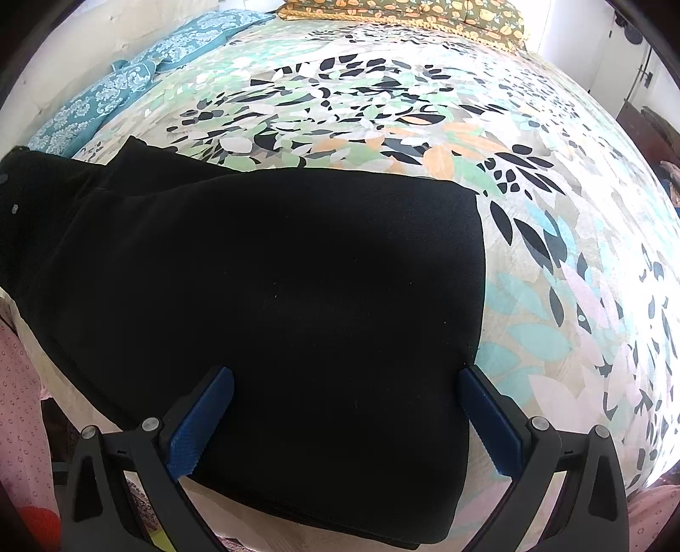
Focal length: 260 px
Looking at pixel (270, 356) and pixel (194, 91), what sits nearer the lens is pixel (270, 356).
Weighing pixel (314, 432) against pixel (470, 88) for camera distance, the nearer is pixel (314, 432).
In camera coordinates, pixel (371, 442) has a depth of 9.4cm.
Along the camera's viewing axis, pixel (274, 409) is 10.0cm out.
